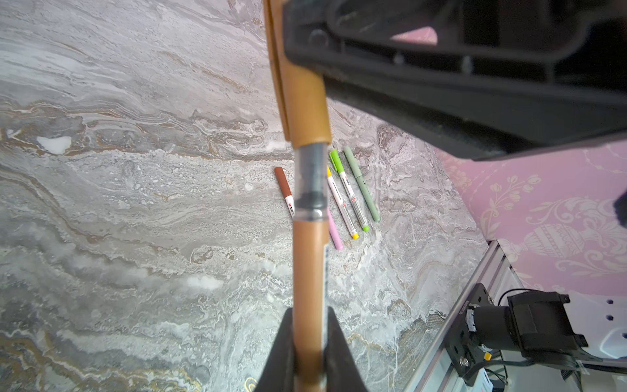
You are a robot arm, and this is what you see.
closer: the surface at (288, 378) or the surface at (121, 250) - The surface at (288, 378).
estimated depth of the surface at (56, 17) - 24.1 centimetres.
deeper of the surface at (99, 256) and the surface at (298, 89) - The surface at (99, 256).
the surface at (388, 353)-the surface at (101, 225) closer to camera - The surface at (101, 225).
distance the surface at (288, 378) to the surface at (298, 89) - 7.6 centimetres.
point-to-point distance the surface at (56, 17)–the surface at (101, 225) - 23.1 centimetres.
